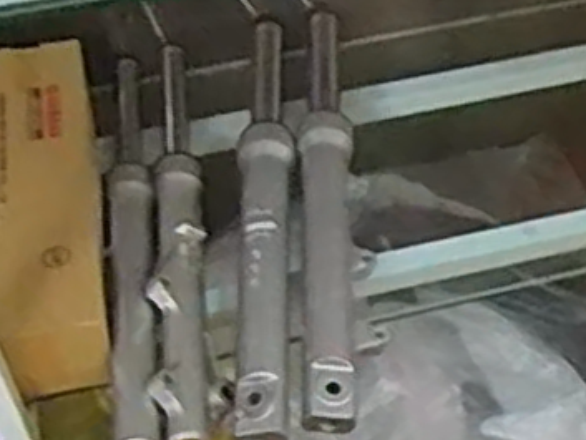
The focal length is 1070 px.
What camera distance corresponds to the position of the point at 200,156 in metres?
1.034

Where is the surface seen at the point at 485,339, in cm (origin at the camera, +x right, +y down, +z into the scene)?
(20.6, 12.8, 113.3)

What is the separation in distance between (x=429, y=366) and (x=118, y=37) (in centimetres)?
44.7

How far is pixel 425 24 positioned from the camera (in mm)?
1158

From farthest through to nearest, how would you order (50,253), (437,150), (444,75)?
(437,150), (444,75), (50,253)

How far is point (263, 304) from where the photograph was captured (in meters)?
0.879

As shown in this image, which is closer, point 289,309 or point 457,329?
point 289,309

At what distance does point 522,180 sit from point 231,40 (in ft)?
1.365

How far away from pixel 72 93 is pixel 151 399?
31.0 centimetres

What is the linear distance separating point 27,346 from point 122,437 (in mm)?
104

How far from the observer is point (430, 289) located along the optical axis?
0.969 metres

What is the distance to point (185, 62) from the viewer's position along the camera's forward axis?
1100mm

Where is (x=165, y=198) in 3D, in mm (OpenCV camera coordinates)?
(-110, -18, 937)

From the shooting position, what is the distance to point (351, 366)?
81.6 centimetres

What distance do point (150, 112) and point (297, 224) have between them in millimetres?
238

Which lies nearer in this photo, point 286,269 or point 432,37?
point 286,269

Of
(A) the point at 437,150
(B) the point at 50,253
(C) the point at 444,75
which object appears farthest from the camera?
(A) the point at 437,150

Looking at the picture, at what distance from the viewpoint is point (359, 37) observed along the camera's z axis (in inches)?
44.98

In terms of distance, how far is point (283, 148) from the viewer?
3.201ft

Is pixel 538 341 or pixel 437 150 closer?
pixel 538 341

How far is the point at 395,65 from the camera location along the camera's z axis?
1.181m

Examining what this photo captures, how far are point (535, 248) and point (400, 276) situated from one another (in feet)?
0.420

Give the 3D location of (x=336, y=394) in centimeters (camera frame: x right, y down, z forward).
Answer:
(3.3, 13.4, 81.5)
